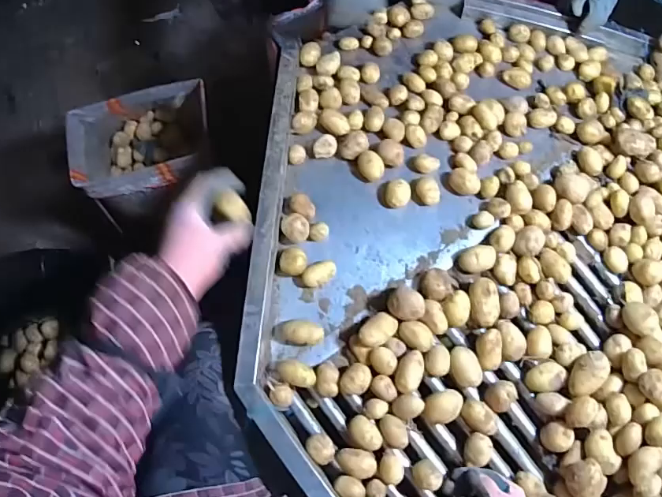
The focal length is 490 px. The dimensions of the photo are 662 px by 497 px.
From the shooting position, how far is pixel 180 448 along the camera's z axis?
52.0 cm

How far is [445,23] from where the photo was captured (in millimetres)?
806

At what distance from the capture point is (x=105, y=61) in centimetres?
158.0

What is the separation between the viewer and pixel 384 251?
0.652 m

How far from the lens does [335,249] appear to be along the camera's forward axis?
2.138ft

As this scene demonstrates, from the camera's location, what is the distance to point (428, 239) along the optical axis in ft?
2.161

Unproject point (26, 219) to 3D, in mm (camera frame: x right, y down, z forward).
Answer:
(-1016, -71, 1398)

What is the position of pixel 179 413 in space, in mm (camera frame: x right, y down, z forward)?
(-177, 202, 540)

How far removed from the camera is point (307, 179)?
2.276 feet

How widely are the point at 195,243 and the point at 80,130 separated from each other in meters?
0.640

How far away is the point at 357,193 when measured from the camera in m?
0.676

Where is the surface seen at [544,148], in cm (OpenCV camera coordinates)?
(34.2, -14.8, 70.5)

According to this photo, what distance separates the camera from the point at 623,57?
2.608 ft
